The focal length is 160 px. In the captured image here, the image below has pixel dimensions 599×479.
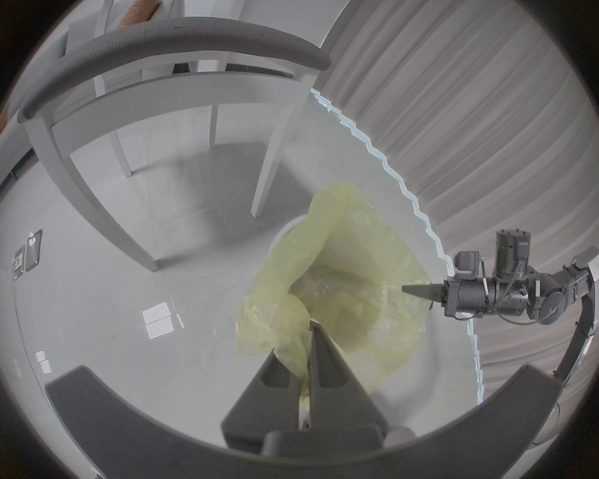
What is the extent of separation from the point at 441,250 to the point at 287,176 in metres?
1.245

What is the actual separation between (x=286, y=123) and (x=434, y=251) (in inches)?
49.81

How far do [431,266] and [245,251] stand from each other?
1.099 meters

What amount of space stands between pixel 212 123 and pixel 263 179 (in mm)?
364

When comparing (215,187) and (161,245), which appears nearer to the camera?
(161,245)

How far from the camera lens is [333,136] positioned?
1.016 metres

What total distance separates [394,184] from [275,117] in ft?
3.159

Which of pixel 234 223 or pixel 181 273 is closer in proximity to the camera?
pixel 181 273

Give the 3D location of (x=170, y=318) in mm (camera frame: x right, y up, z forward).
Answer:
(-315, -186, 302)

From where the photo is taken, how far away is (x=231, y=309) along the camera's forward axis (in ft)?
1.230

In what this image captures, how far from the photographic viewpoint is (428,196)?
100.7cm

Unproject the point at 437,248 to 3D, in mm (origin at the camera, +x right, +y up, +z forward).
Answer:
(1054, -53, 1019)

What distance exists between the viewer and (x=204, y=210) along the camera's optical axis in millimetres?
448

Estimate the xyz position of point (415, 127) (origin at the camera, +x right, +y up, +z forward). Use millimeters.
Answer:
(858, 860, 886)

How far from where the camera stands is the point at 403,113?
87.5cm

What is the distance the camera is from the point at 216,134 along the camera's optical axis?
1.940 ft

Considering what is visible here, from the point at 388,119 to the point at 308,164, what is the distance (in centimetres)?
93.2

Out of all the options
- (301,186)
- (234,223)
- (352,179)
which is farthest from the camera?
(352,179)

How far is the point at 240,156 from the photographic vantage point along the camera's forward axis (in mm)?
592

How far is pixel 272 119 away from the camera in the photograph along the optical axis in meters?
0.804

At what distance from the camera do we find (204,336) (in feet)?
1.054

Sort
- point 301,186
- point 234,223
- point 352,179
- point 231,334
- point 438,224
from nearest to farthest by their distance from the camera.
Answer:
point 231,334 < point 234,223 < point 301,186 < point 352,179 < point 438,224
